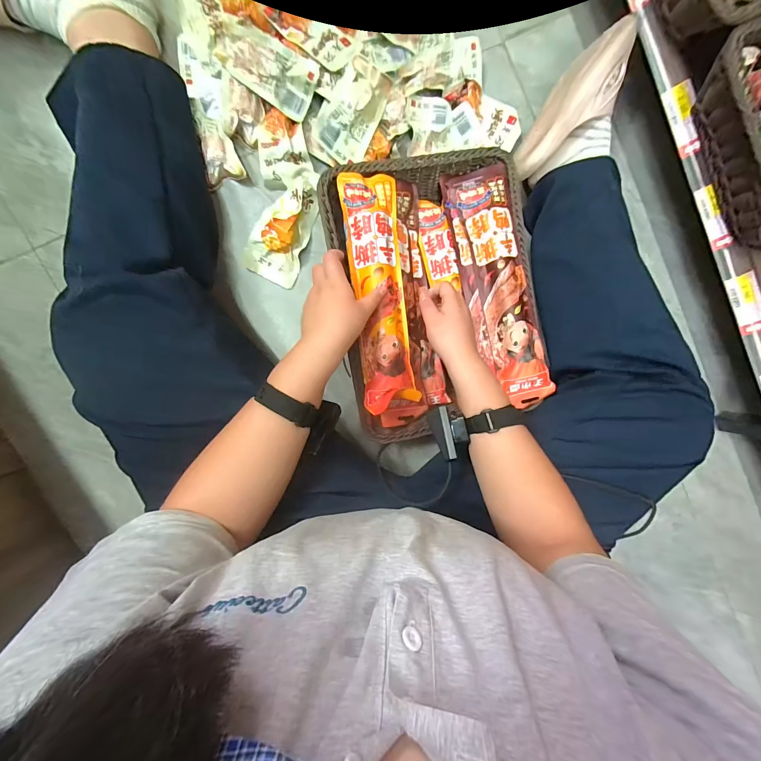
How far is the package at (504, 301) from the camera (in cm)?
50.3
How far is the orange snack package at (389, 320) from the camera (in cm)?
45.2
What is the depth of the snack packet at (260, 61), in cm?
46.3
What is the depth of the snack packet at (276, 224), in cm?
51.0
